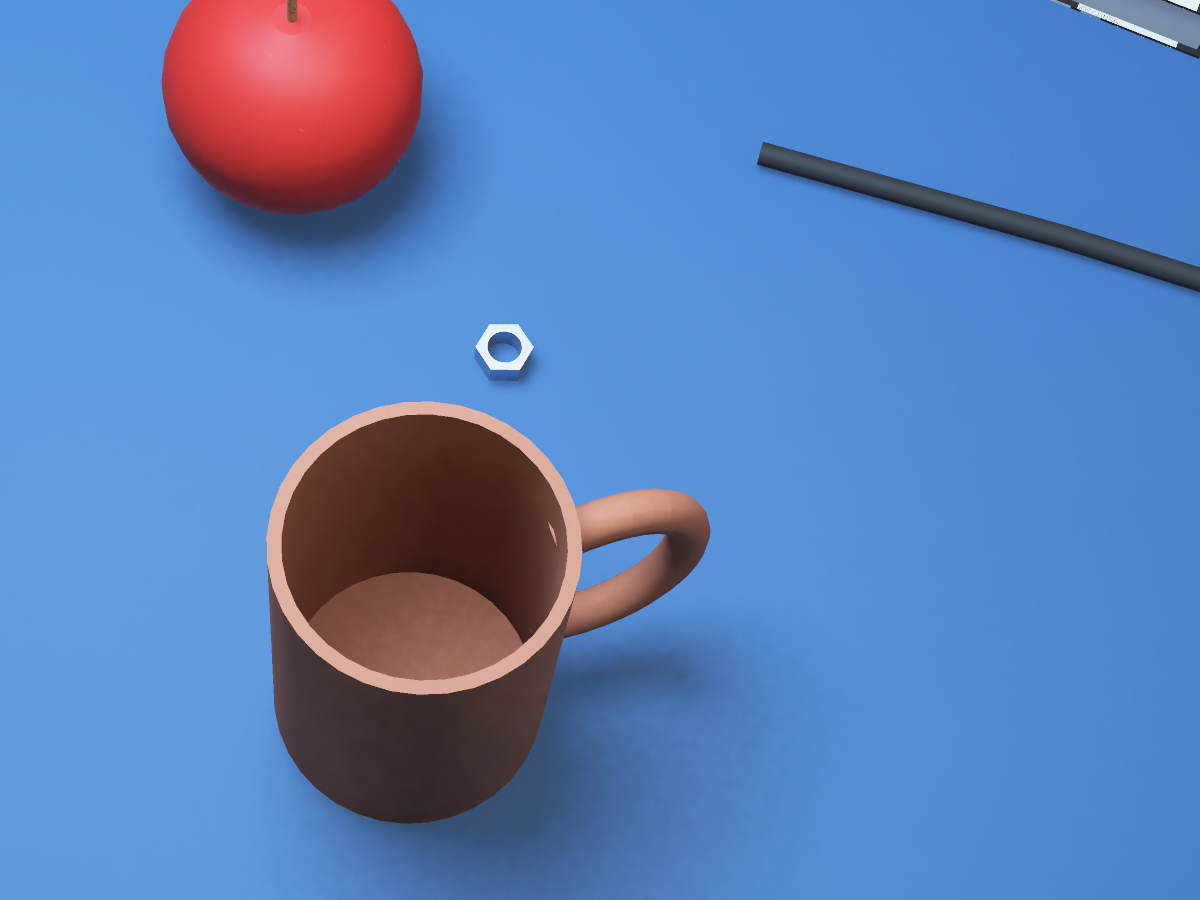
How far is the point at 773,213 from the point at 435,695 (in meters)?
0.215

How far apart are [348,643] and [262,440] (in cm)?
5.9

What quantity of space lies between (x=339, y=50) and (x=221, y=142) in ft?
0.120

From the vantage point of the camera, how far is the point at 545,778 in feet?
1.966

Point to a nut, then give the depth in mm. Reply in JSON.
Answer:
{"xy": [506, 337], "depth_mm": 642}

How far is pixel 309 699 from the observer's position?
0.536 m

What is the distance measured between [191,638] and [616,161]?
17.3 centimetres

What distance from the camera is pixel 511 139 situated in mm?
670

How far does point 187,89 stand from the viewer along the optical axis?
61.2cm

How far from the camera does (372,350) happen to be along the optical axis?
2.101ft

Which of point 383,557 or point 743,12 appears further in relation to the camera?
point 743,12

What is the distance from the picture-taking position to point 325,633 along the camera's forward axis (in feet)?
1.981

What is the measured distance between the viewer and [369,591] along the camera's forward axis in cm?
60.9

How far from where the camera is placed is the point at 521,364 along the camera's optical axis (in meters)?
0.635

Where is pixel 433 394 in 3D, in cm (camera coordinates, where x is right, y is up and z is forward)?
(-4.2, 1.4, 63.7)

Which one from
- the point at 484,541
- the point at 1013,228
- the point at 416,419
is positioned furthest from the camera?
the point at 1013,228

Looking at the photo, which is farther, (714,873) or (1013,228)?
(1013,228)

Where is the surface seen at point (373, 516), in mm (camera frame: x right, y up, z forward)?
(-52, -15, 575)
